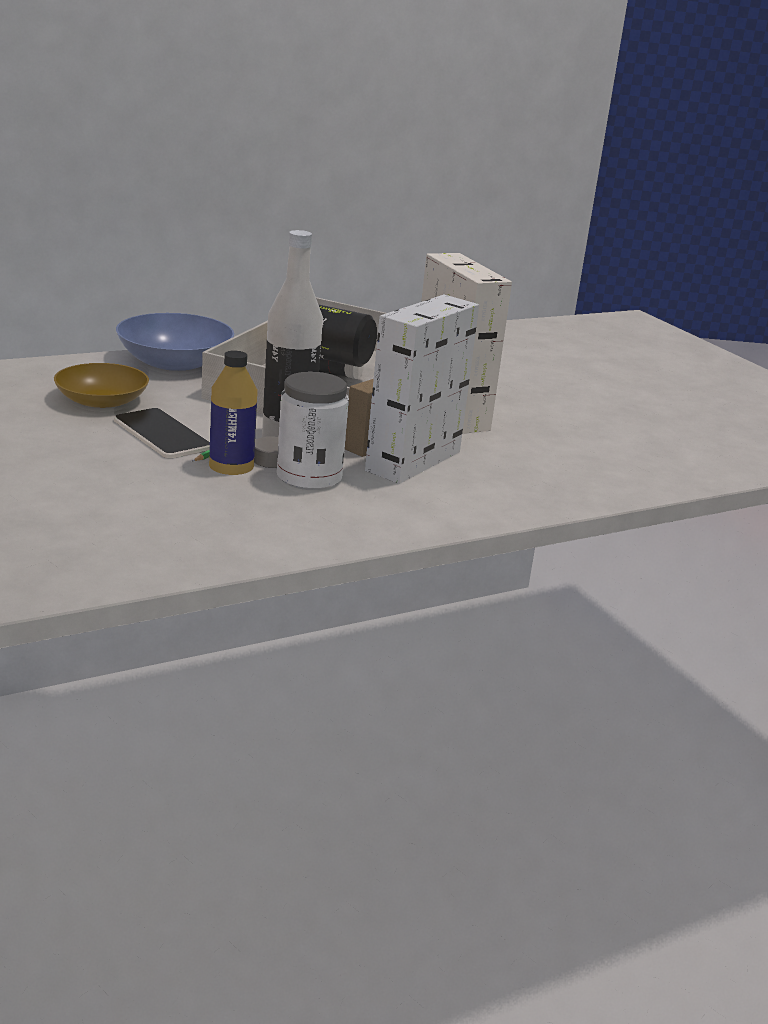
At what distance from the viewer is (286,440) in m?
1.56

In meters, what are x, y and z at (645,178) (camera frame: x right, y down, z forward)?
(1.076, -1.372, 4.901)

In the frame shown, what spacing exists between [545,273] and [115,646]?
4.079 feet

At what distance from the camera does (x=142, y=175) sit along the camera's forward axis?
212.2cm

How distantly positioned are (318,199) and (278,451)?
88.8 cm

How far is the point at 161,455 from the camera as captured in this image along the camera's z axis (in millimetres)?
1640

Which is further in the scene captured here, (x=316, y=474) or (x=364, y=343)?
(x=364, y=343)

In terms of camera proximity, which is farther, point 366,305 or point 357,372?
point 366,305

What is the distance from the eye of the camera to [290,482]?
1.58 meters

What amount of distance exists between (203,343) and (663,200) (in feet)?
11.21

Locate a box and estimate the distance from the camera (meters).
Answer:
[420,386], 1.590 meters

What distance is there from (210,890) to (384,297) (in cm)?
121.6

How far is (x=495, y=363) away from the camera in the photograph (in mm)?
1783

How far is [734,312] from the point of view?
16.923ft

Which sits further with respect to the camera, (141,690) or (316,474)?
(141,690)

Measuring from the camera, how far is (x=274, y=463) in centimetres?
163.4

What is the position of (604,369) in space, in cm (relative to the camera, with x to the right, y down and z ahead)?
(39.9, -25.8, 215.4)

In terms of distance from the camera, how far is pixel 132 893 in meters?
2.00
